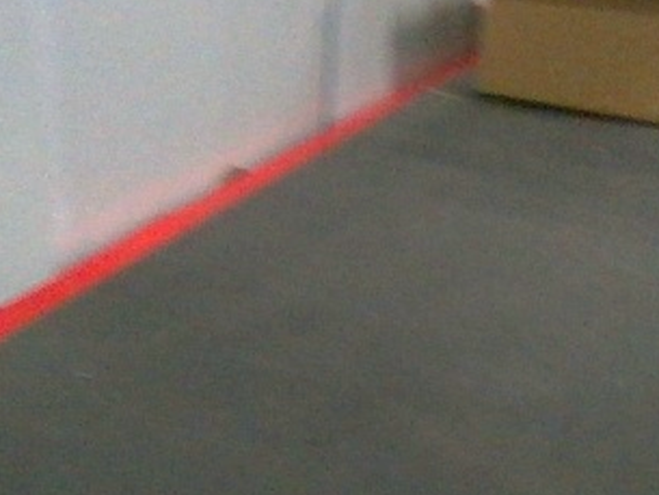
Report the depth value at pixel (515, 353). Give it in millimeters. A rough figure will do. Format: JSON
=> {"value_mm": 714}
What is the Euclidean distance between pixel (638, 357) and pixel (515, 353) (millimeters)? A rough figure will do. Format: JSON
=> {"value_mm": 106}
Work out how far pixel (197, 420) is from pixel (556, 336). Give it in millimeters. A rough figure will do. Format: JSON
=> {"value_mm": 328}
